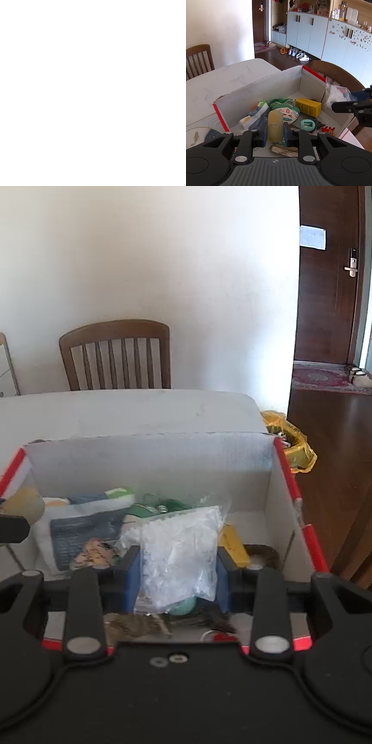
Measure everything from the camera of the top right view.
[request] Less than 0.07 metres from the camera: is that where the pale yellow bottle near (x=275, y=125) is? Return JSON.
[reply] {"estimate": false}
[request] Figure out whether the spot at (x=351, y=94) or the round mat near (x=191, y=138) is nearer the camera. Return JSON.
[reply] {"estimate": "spot at (x=351, y=94)"}
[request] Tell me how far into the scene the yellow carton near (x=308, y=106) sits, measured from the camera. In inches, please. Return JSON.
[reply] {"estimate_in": 11.9}
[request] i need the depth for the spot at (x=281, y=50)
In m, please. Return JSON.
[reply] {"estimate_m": 2.549}
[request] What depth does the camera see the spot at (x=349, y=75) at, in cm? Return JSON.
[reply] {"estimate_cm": 49.5}
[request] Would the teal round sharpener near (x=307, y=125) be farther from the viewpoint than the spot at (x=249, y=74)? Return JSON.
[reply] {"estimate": false}
